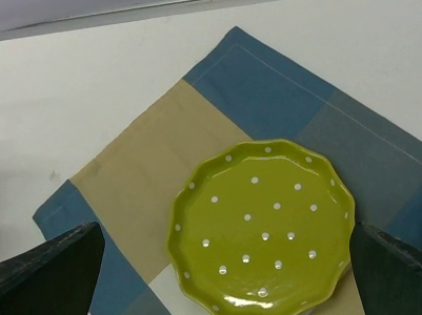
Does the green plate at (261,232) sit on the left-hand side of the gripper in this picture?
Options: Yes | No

No

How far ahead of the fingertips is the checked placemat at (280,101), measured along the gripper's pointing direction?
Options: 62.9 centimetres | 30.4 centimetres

30.4 centimetres

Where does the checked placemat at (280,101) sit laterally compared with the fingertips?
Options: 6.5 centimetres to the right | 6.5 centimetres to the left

6.5 centimetres to the right

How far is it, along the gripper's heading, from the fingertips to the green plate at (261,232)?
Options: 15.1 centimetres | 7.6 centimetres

15.1 centimetres

